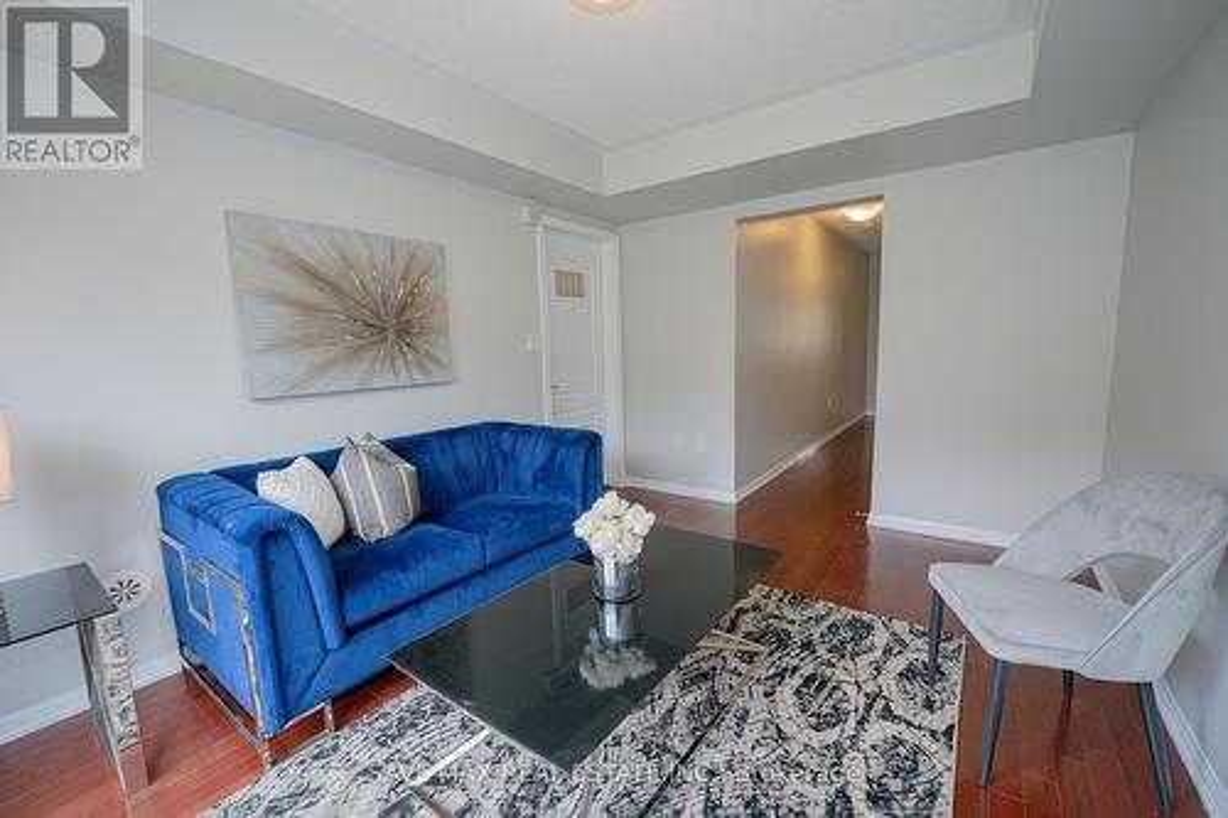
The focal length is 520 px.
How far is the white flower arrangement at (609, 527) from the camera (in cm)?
158.7
